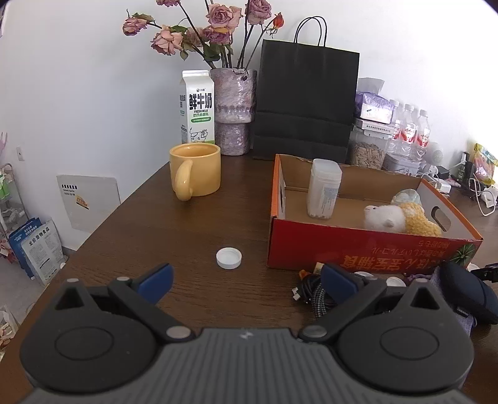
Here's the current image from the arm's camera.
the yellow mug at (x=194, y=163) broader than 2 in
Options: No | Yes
Yes
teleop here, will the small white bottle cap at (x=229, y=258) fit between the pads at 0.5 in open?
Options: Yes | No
No
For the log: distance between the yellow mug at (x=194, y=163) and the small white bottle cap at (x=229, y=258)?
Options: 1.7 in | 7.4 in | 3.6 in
7.4 in
